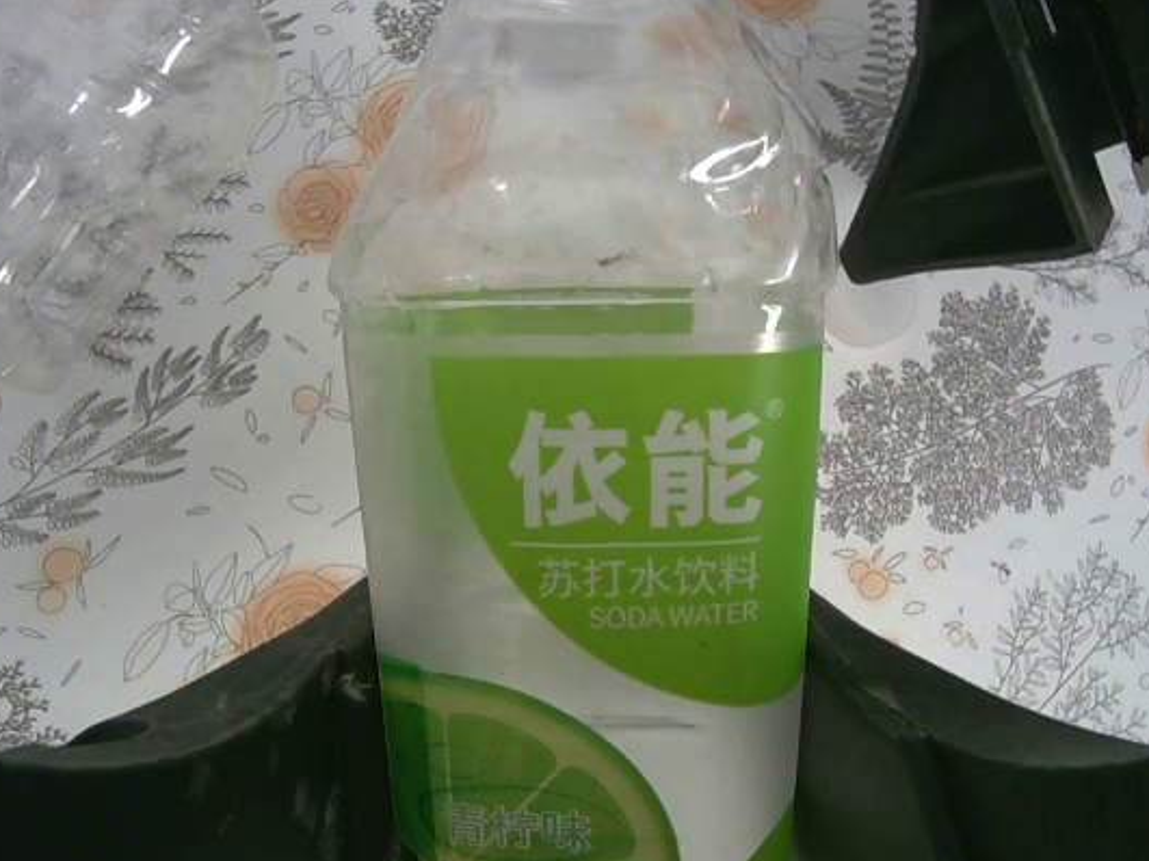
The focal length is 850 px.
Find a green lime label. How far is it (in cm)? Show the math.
Pixel: (531, 823)
Opposite edges: (395, 789), (663, 811)
Apparent size = √((663 − 395)² + (811 − 789)²) = 269 px
True size ≈ 3.2 cm
Depth = focal length × true size / apparent size = 850 × 3.2 / 269 = 10.1 cm
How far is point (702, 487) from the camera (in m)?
0.087
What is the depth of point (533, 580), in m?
0.089
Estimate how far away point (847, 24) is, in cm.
31.6
